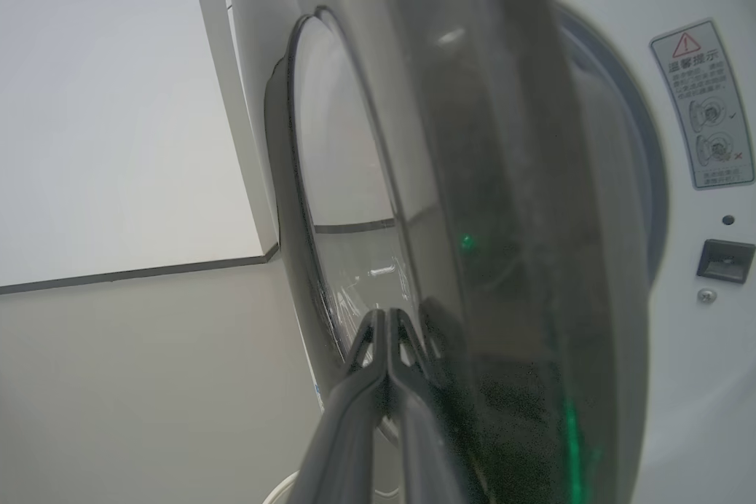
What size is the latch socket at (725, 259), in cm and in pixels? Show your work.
True size ≈ 2.1 cm
Edge pixels: (722, 280), (729, 241)
Size in the image = √((729 − 722)² + (280 − 241)²) = 40 px
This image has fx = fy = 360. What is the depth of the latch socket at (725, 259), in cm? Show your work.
Distance from the camera = focal length × true size ÷ size in the image = 360 × 2.1 ÷ 40 = 18.9 cm
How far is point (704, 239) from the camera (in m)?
0.18
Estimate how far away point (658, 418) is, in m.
0.23
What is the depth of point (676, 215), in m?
0.19
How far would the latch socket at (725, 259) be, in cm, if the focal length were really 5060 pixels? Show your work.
Distance from the camera = focal length × true size ÷ size in the image = 5060 × 2.1 ÷ 40 = 265.6 cm
